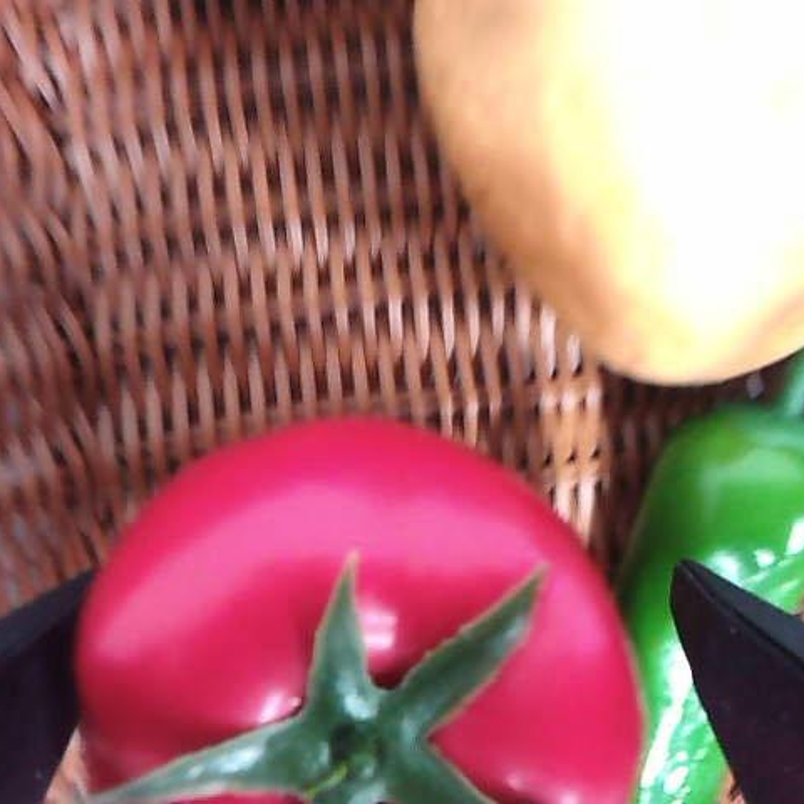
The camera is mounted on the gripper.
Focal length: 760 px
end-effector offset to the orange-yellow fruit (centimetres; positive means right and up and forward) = [+3.6, +6.4, +0.4]
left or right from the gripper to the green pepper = right
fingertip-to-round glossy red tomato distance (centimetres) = 3.2
